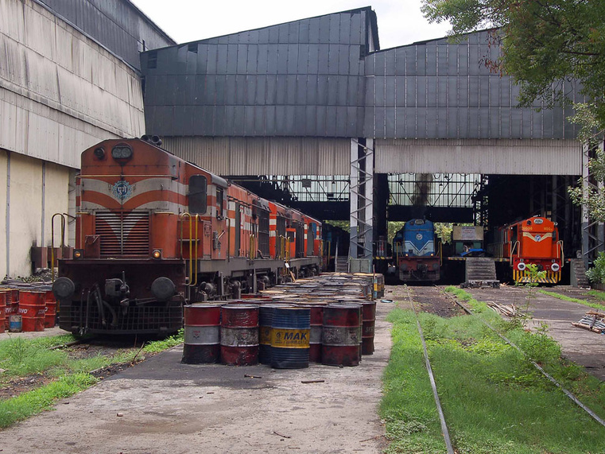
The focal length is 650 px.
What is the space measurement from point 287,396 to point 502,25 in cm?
733

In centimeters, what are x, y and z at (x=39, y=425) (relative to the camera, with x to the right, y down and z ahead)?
(-262, 198, 645)

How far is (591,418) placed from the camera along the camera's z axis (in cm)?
715

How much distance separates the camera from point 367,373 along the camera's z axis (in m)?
9.44

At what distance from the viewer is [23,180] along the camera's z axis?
2421 centimetres

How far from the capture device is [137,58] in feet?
110

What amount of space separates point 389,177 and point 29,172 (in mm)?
35964

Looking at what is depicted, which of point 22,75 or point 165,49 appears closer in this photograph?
point 22,75

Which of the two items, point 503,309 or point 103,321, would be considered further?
point 503,309

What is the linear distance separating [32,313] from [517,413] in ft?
35.6

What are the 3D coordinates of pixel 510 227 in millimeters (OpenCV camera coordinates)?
(11922, 0, 36947)

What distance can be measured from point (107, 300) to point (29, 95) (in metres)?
14.3

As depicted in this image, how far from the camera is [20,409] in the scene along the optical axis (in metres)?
6.78

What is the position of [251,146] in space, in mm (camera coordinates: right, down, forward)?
(-2685, -4238, 34099)

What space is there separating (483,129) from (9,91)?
73.6 ft

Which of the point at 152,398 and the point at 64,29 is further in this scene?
the point at 64,29

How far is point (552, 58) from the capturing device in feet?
33.1

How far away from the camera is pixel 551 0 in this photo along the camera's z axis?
31.6 ft

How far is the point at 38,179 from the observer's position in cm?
2533

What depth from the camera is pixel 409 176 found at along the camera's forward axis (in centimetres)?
5636

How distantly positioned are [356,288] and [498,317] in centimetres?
473

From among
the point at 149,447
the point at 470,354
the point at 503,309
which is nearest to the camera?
the point at 149,447

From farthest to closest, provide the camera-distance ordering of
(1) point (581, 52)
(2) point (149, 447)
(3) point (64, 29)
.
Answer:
(3) point (64, 29), (1) point (581, 52), (2) point (149, 447)
